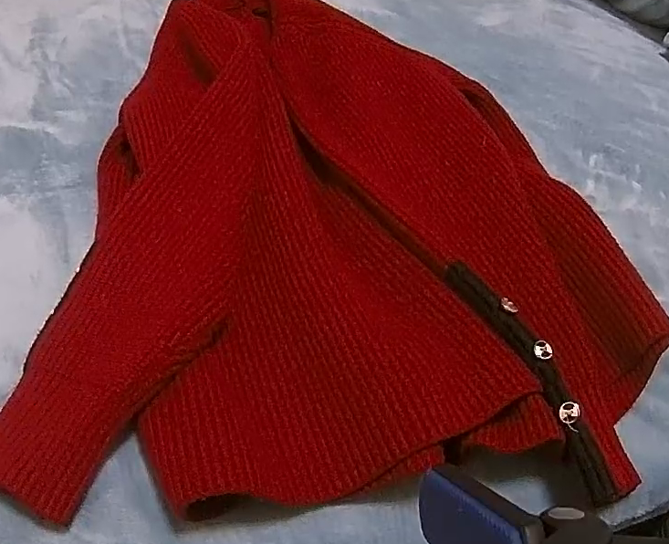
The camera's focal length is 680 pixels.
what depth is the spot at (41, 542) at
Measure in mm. 323
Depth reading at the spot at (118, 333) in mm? 379
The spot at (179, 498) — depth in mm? 330
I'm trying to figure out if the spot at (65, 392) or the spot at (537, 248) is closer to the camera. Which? spot at (65, 392)
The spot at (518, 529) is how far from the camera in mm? 105
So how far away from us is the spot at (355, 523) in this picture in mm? 364
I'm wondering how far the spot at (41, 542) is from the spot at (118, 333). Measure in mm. 129
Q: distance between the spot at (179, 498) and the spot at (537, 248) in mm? 301
